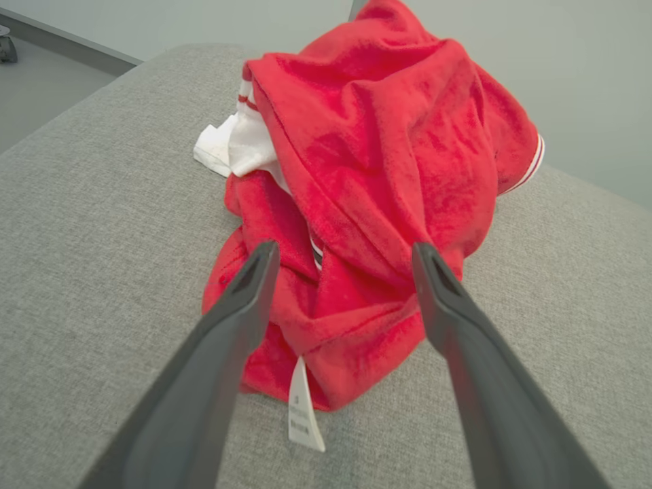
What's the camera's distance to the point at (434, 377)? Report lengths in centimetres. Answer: About 16.0 centimetres
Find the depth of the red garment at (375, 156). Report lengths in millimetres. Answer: About 127 millimetres
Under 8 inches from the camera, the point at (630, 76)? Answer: No
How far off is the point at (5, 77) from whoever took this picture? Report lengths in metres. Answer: About 0.706 metres
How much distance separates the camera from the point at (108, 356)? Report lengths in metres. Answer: About 0.136 metres
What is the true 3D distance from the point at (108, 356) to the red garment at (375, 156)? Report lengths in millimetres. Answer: About 134 millimetres
